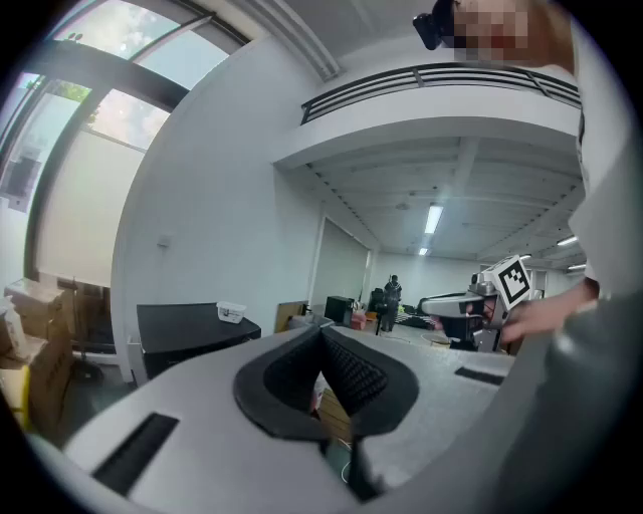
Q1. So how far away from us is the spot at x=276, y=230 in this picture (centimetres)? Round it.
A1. 184 centimetres

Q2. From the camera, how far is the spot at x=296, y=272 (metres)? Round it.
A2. 2.22 metres

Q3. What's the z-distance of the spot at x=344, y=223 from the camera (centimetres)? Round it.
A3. 338 centimetres

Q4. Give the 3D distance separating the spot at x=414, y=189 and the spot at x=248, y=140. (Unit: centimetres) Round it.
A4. 237 centimetres

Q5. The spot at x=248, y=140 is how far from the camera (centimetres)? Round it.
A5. 132 centimetres

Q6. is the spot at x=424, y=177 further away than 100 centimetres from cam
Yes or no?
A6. Yes

